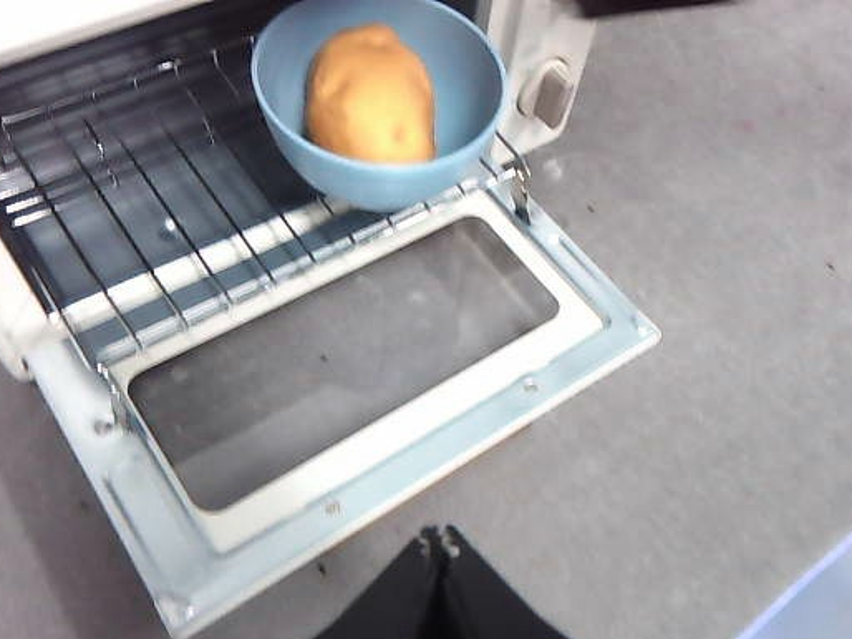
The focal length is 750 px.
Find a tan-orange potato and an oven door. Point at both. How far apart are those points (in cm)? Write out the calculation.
Tan-orange potato: pixel (372, 93), depth ≈ 35.0 cm
Oven door: pixel (362, 374), depth ≈ 43.5 cm
Offset in the image plane ≈ 12.8 cm
Depth offset = 43.5 - 35.0 = 8.5 cm
Total distance = √(offset in the image plane² + depth offset²) = √(12.8² + 8.5²) = 15.4 cm
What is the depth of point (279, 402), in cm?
42.2
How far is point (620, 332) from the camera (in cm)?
41.3
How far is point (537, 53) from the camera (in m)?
0.418
